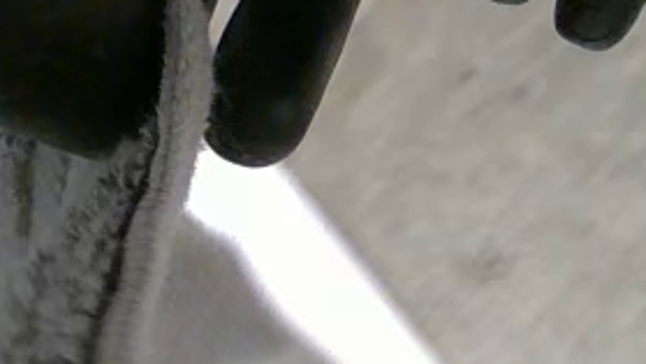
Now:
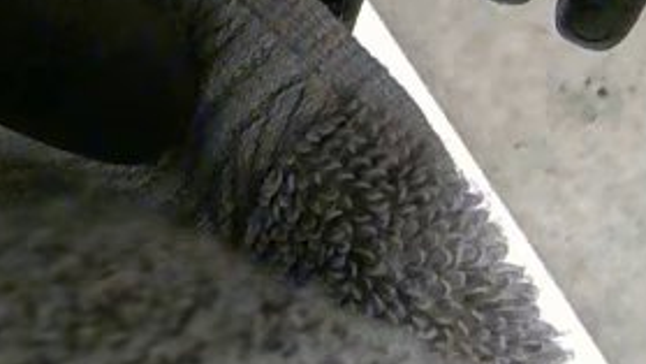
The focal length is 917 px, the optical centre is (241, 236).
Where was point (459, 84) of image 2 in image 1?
[385, 259]
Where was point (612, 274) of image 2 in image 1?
out of view
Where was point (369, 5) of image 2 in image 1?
[307, 201]
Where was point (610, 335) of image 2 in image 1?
out of view
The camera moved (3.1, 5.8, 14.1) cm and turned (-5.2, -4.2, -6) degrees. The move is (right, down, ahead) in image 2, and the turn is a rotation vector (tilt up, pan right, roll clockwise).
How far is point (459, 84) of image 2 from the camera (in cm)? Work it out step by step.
Same point in image 1: (385, 259)
Lens distortion: small
With the camera's turn undone = (385, 259) rotated by (5.2, 4.2, 6) degrees = (456, 194)
Disparity in y = 194 - 84 = 110 px
Pixels from centre = 194 - 236 = -42 px
Depth = (focal length * move down - pixels from centre * move ahead) / disparity = (917 * 5.8 - (-42) * 14.1) / 110 = (5318.6 - (-592.2)) / 110 = 5910.8 / 110 = 53.7 cm
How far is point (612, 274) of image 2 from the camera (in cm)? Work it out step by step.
Same point in image 1: out of view, so can't triangulate
Depth ≈ 48.5 cm
